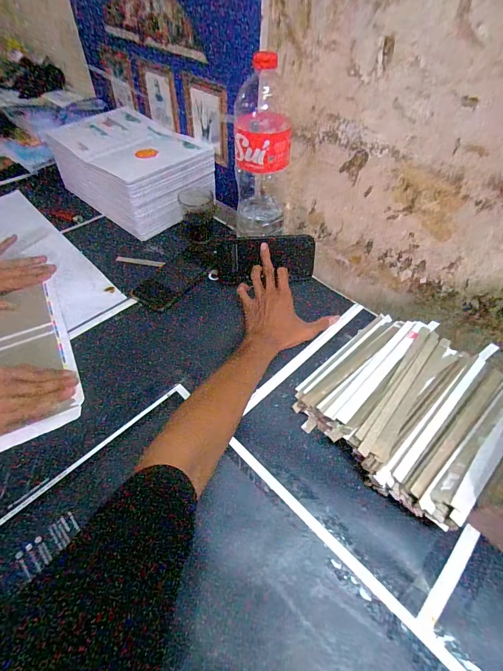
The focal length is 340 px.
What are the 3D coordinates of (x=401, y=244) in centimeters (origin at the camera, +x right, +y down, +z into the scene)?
(24.4, -14.8, 54.9)

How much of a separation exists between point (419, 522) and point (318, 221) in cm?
49.8

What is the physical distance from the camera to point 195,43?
604 mm

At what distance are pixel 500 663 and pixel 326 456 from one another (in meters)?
0.228

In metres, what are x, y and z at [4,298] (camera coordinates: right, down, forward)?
(-0.442, -0.066, 0.605)

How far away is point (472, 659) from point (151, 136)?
0.923 metres

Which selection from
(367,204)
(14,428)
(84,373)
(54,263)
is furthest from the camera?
(54,263)

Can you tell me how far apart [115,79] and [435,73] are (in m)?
0.732

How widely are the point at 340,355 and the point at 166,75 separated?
665mm

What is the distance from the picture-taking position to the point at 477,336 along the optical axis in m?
0.544

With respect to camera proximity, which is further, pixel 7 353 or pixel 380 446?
pixel 7 353

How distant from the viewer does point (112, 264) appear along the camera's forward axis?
64.1 centimetres

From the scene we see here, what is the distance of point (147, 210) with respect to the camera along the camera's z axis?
66.0 centimetres

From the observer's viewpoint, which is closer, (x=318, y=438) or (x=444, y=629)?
(x=444, y=629)

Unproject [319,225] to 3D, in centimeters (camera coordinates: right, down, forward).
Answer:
(12.8, -20.8, 63.7)

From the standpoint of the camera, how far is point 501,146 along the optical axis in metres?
0.397

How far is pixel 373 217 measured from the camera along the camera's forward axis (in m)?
0.554

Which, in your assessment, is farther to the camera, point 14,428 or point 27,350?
point 27,350

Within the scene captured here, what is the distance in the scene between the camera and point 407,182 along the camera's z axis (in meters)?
0.490

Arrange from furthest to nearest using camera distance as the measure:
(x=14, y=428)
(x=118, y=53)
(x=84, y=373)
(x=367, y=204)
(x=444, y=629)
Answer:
(x=118, y=53), (x=367, y=204), (x=84, y=373), (x=14, y=428), (x=444, y=629)

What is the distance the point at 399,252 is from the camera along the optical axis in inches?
21.98

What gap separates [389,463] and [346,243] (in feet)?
1.302

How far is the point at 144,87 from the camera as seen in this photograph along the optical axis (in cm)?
74.7
